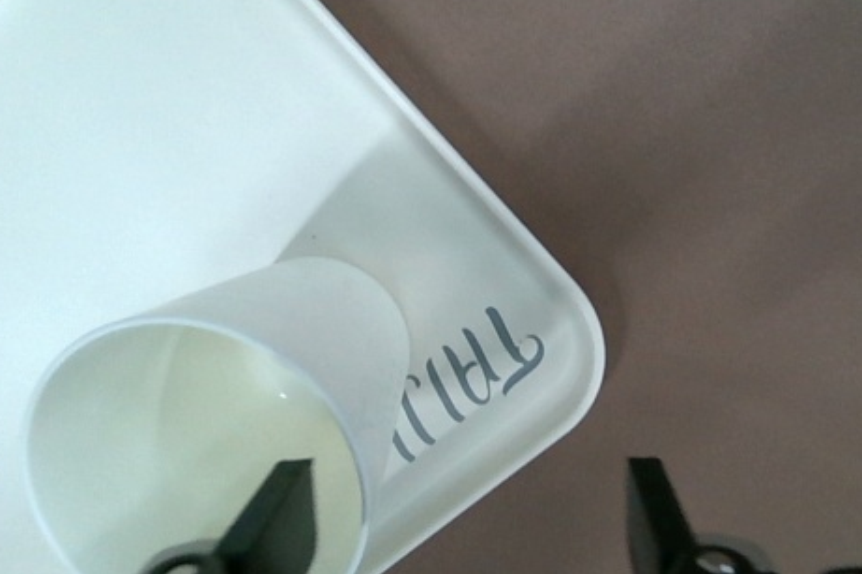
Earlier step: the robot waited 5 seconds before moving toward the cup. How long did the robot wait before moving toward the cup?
5 seconds
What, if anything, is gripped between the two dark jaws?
Nothing appears to be gripped between the jaws.
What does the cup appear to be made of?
The cup seems to be made of plastic.
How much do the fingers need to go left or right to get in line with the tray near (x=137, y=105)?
10.2 cm left.
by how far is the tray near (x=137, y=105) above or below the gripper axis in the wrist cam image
8.8 cm up.
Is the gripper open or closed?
It is open.
